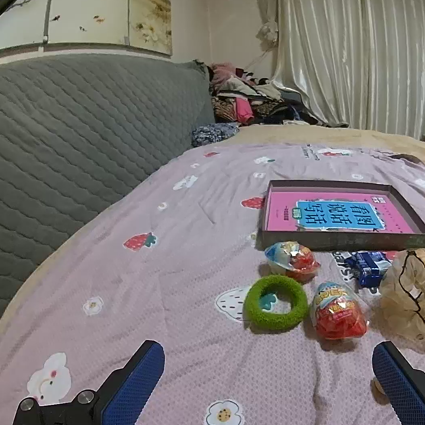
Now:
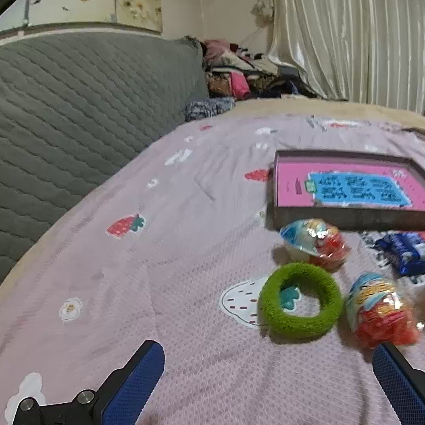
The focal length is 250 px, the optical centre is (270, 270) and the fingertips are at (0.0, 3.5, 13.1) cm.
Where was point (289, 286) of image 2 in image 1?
[269, 292]
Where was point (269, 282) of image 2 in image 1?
[252, 289]
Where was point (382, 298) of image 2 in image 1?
[333, 300]
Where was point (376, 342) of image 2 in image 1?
[329, 333]
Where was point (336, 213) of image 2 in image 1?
[315, 236]
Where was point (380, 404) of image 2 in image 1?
[330, 380]
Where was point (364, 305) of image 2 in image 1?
[320, 305]
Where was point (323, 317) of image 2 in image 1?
[291, 314]
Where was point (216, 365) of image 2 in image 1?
[209, 347]
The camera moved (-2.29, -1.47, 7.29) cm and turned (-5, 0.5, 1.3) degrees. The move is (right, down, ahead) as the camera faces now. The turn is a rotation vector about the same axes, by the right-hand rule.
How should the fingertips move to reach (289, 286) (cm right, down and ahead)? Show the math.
Match in image 1: (269, 292)
Lens distortion: small
Without the rotation = (269, 292) rotated by (5, -0.5, -1.3) degrees = (267, 270)
Shift in x = 267 - 289 = -22 px
Pixels from centre = 267 - 270 = -3 px
Depth = (focal length * move right - pixels from centre * move ahead) / shift = (250 * (-2.29) - (-3) * 7.29) / (-22) = (-572.5 - (-21.87)) / (-22) = -550.63 / (-22) = 25.0 cm
Right of the camera = (x - centre x) * depth / focal length = (289 - 270) * 25.0 / 250 = 1.9 cm
Down from the camera = (y - centre y) * depth / focal length = (286 - 270) * 25.0 / 250 = 1.6 cm
Offset = (right, down, depth) - fingertips = (1.9, 1.6, 25.0) - (0.0, 3.5, 13.1) = (1.9, -1.9, 11.9) cm
Would the fingertips close on that exact spot? no
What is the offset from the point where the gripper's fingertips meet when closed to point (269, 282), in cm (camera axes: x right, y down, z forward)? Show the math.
Match in image 1: (252, 289)
Lens distortion: small
Without the rotation = (252, 289) rotated by (5, -0.5, -1.3) degrees = (250, 268)
Shift in x = 250 - 269 = -19 px
Pixels from centre = 250 - 270 = -20 px
Depth = (focal length * move right - pixels from centre * move ahead) / shift = (250 * (-2.29) - (-20) * 7.29) / (-19) = (-572.5 - (-145.8)) / (-19) = -426.7 / (-19) = 22.5 cm
Right of the camera = (x - centre x) * depth / focal length = (269 - 270) * 22.5 / 250 = -0.1 cm
Down from the camera = (y - centre y) * depth / focal length = (282 - 270) * 22.5 / 250 = 1.1 cm
Offset = (right, down, depth) - fingertips = (-0.1, 1.1, 22.5) - (0.0, 3.5, 13.1) = (-0.1, -2.4, 9.4) cm
Would the fingertips close on that exact spot? no
